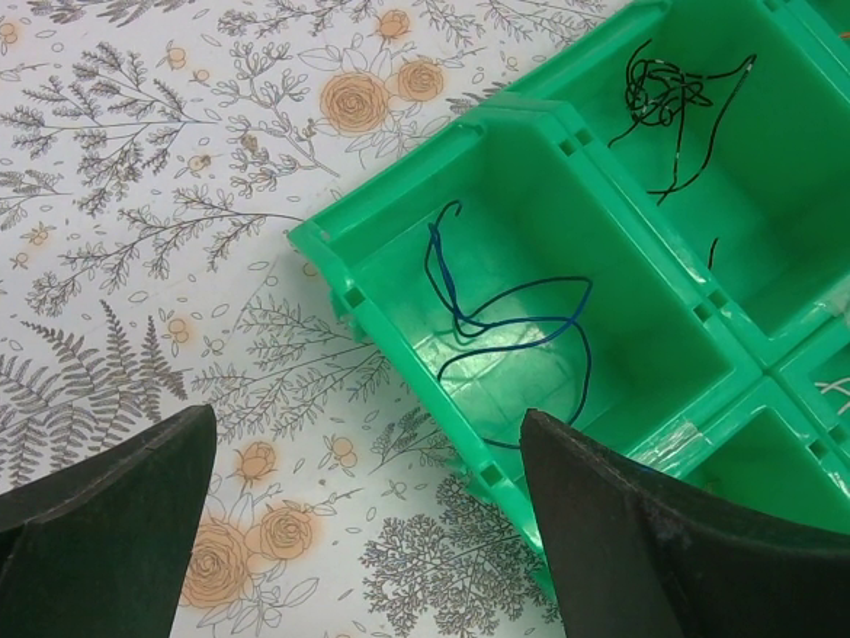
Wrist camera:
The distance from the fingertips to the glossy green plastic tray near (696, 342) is 16.5 cm.
